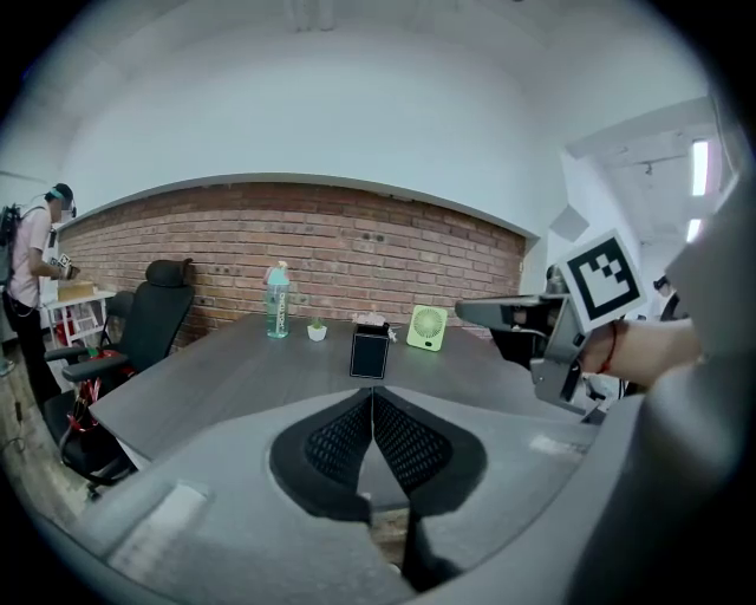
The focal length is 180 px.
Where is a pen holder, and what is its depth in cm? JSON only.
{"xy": [369, 351], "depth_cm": 42.9}
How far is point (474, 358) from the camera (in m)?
0.614
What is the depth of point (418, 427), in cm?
6.8
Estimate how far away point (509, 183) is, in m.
0.836
